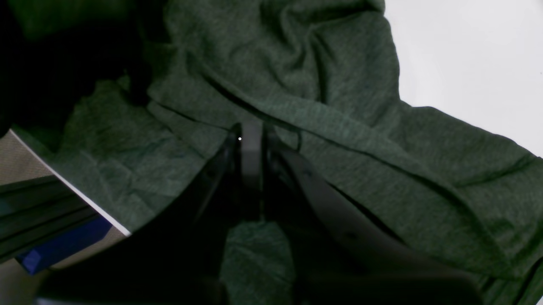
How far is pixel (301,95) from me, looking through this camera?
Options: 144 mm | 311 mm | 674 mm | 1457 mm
144 mm
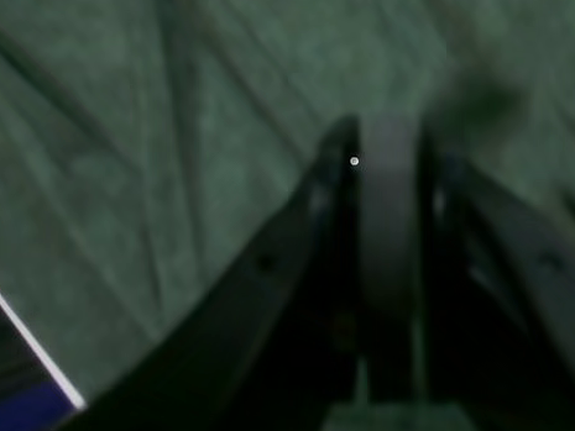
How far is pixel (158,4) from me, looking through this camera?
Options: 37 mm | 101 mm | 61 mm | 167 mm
167 mm
